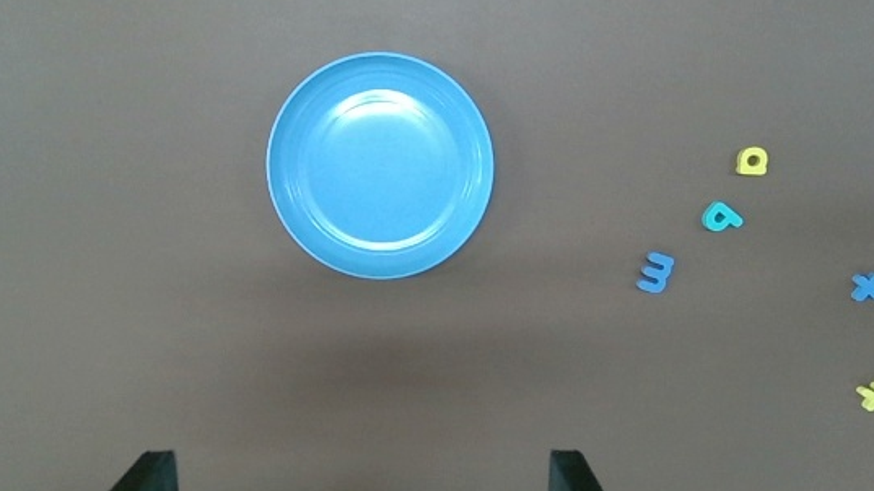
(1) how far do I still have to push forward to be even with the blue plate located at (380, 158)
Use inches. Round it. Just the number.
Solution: 16
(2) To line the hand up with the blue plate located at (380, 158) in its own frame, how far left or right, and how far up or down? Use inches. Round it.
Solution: left by 1; up by 3
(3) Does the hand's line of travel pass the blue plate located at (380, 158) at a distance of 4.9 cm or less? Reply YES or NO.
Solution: NO
